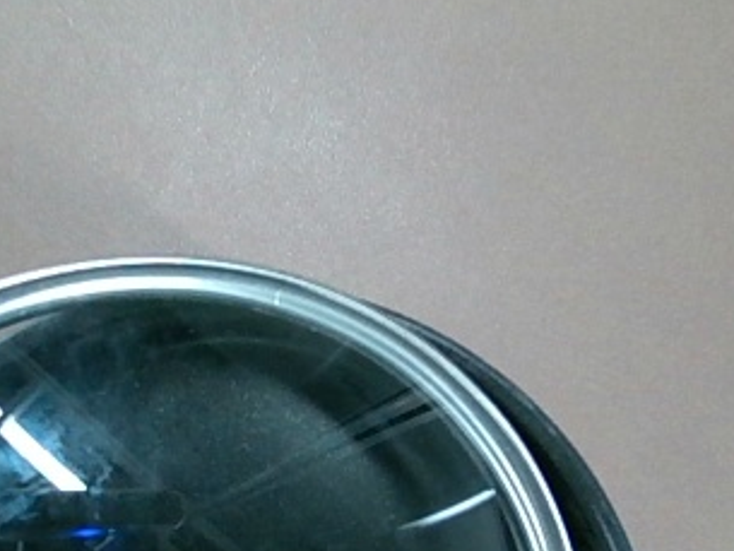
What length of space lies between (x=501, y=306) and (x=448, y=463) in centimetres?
7.8

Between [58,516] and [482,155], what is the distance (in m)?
0.152

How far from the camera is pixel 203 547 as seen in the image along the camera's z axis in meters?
0.199

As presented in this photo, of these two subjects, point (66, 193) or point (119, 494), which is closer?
point (119, 494)

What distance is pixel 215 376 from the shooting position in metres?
0.204

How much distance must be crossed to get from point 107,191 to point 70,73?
0.033 m

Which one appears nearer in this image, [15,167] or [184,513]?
[184,513]

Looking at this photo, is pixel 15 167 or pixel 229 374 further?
pixel 15 167

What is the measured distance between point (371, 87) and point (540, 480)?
0.126m

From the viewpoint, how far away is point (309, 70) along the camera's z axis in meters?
0.265

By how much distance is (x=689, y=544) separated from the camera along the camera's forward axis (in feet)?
0.884

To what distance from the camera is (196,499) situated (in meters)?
0.203

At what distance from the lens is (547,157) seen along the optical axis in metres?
0.272

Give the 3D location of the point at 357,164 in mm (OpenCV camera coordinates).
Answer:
(-3, -30, 265)

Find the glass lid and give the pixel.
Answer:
(229, 419)

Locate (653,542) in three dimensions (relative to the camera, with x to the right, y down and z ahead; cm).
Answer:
(8.2, 7.7, 26.8)

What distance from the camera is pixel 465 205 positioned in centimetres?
26.8

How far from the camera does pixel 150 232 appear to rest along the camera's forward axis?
25.6 cm
